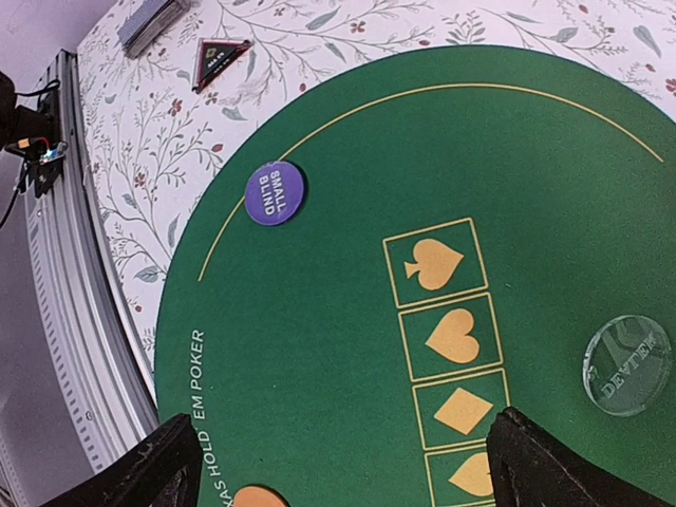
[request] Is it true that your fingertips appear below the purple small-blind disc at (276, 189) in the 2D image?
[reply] Yes.
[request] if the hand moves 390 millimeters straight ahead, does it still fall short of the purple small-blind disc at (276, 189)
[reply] no
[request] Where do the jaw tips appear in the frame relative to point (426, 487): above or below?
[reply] The jaw tips appear above point (426, 487) in the frame.
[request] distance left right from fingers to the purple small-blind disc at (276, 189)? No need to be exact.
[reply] I'd say 4 centimeters left.
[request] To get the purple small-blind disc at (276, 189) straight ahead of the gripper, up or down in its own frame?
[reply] Go up.
